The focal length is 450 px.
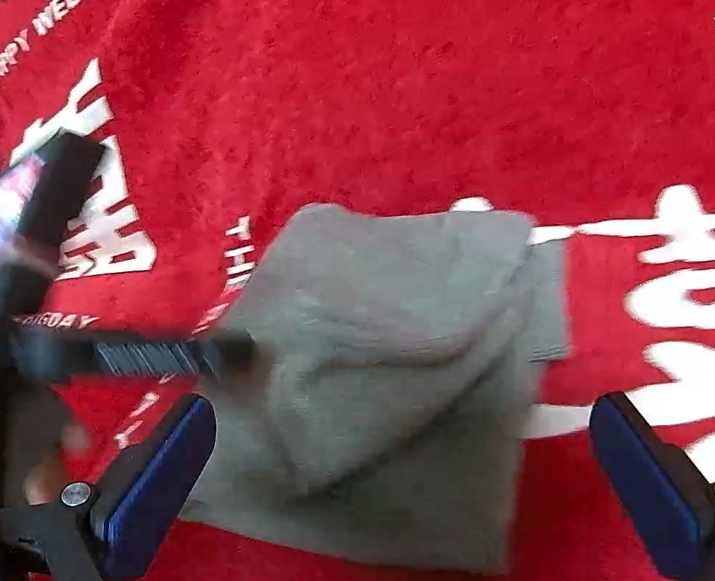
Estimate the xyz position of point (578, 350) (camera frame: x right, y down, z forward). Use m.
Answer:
(0.134, 0.038, 0.249)

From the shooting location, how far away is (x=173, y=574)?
0.685 ft

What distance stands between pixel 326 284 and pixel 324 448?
0.117 m

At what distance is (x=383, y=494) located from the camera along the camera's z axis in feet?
0.686

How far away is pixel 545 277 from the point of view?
0.285 m

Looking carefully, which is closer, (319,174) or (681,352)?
(681,352)

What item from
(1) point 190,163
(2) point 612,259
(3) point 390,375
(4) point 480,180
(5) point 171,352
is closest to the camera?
(5) point 171,352

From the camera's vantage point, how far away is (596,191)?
340 mm

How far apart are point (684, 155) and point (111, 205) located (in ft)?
2.191

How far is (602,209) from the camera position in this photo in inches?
13.56

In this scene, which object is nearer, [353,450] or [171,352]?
[171,352]

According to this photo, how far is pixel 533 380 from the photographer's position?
22.9 centimetres

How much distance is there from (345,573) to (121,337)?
14.8cm

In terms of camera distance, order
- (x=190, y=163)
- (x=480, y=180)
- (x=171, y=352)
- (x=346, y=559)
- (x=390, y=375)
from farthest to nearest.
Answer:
(x=190, y=163), (x=480, y=180), (x=390, y=375), (x=346, y=559), (x=171, y=352)

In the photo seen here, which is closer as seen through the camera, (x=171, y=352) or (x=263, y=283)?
(x=171, y=352)

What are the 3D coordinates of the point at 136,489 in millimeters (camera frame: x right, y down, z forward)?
(-45, 40, 77)

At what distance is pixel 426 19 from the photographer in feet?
1.035

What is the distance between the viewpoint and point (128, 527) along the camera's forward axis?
70mm

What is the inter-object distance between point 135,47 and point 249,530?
49.7 centimetres

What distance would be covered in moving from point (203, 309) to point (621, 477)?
0.469 meters

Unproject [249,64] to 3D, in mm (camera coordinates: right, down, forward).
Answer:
(-112, -221, 397)

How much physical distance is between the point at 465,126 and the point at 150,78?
0.365m

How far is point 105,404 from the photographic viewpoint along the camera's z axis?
392 mm
